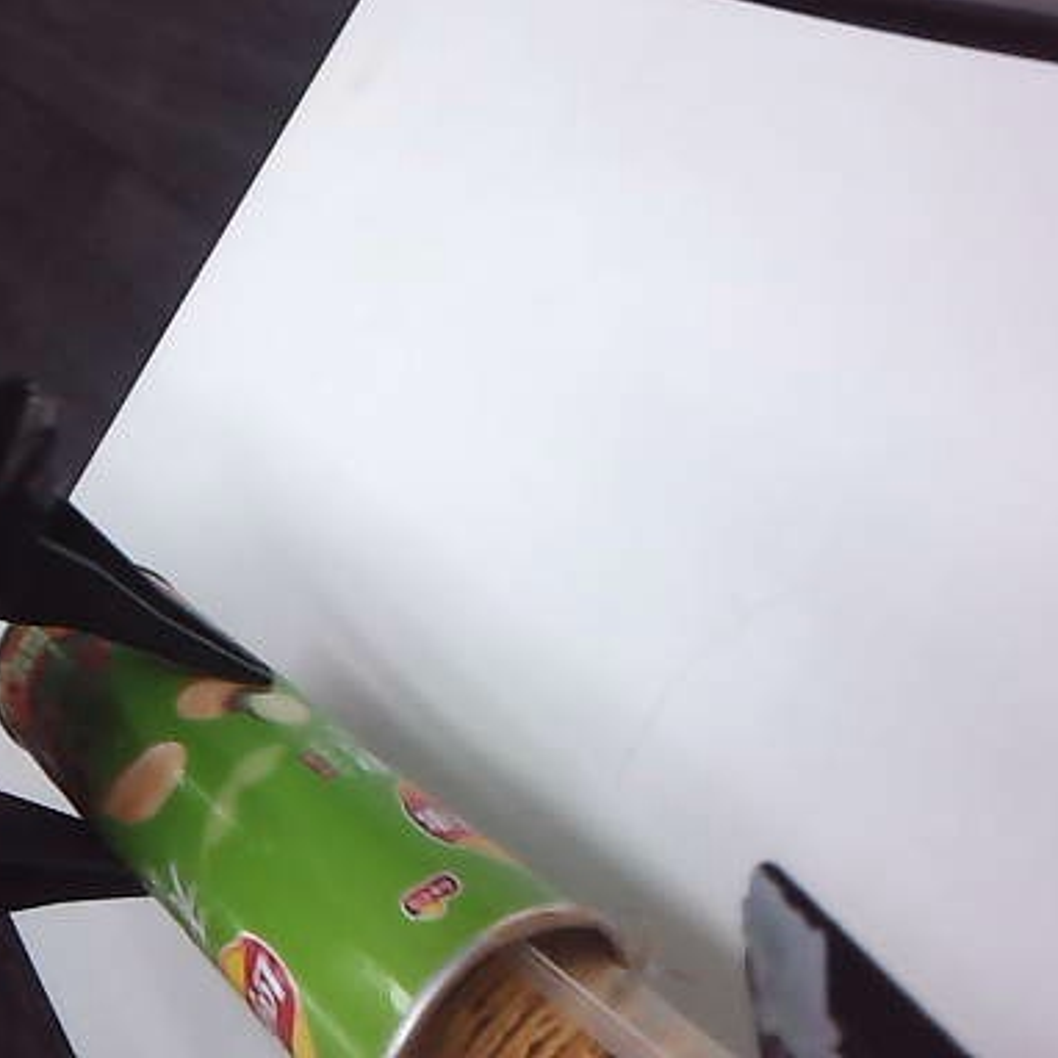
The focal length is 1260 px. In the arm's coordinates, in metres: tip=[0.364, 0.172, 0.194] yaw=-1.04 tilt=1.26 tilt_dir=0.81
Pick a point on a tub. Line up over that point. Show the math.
Tub: pixel (275, 823)
Going straight down, the gripper lands: right of the picture
Offset right in the picture ≈ -0.129 m
Offset up in the picture ≈ 0.054 m
Picture right, in the arm's axes = (cos(yaw), sin(yaw)) = (cos(-1.04), sin(-1.04)) = (0.506, -0.862)
Picture up, in the arm's axes = (-sin(yaw), cos(yaw)) = (0.862, 0.506)
Move = offset right × picture right + offset up × picture up = -0.129 × (0.506, -0.862) + 0.054 × (0.862, 0.506) = (-0.019, 0.139) m
Target = tip + move = (0.364, 0.172) + (-0.019, 0.139) = (0.345, 0.311) m
Distance to move = √((-0.019)² + 0.139²) = 0.140 m
Lined up before moving (within 0.02 m)? 0.140 ≥ 0.02, so no
